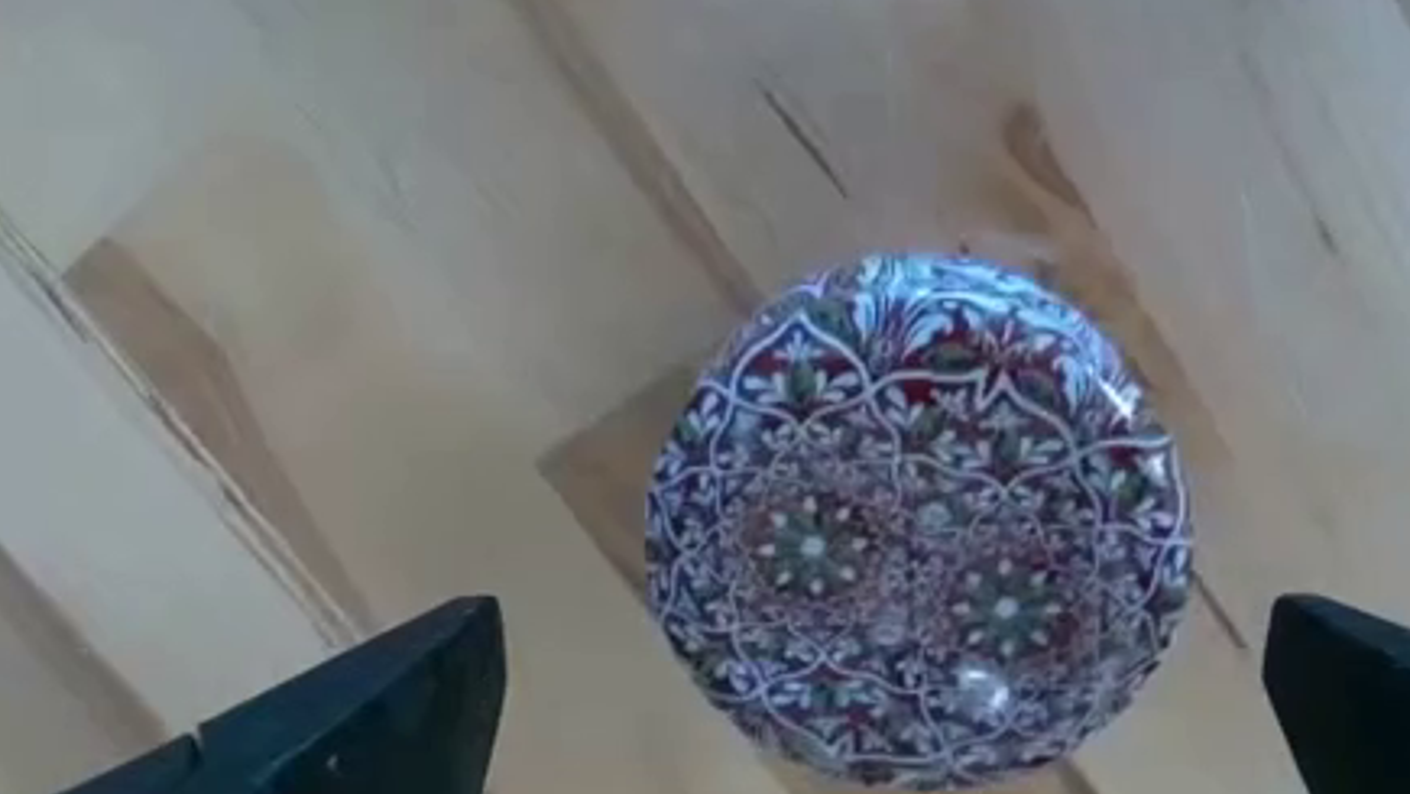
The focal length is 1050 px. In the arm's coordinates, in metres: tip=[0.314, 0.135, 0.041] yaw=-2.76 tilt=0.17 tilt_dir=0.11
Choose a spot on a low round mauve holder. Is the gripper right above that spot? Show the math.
Low round mauve holder: pixel (922, 520)
Where the gripper would land: (912, 611)
Error right in the picture ≈ 0.000 m
Error up in the picture ≈ 0.011 m
Picture right, in the arm's axes = (cos(yaw), sin(yaw)) = (cos(-2.76), sin(-2.76)) = (-0.928, -0.372)
Picture up, in the arm's axes = (-sin(yaw), cos(yaw)) = (0.372, -0.928)
Move = error right * picture right + error up * picture up = 0.000 * (-0.928, -0.372) + 0.011 * (0.372, -0.928) = (0.004, -0.010) m
New position = tip + move = (0.314, 0.135) + (0.004, -0.010) = (0.318, 0.125) m
Distance to move = sqrt(0.004^2 + (-0.010)^2) = 0.011 m
Lined up (within 0.02 m)? 0.011 < 0.02, so yes
